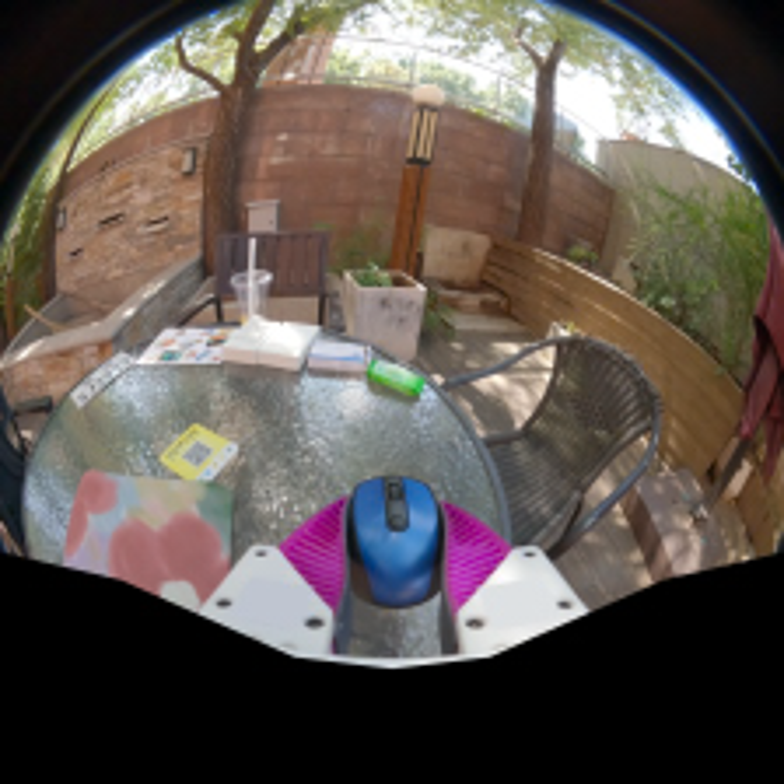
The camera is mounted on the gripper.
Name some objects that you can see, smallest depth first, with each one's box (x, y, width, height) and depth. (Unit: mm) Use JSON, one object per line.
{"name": "yellow QR code card", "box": [161, 424, 77, 56], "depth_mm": 321}
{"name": "green plastic case", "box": [368, 360, 56, 36], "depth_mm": 488}
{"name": "clear plastic cup", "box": [231, 270, 42, 56], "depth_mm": 545}
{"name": "black wicker chair", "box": [441, 336, 221, 224], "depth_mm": 760}
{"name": "brown slatted chair", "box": [178, 231, 151, 95], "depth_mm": 1111}
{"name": "wooden lamp post", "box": [388, 84, 56, 192], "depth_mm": 1584}
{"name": "white square planter", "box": [343, 270, 84, 90], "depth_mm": 1769}

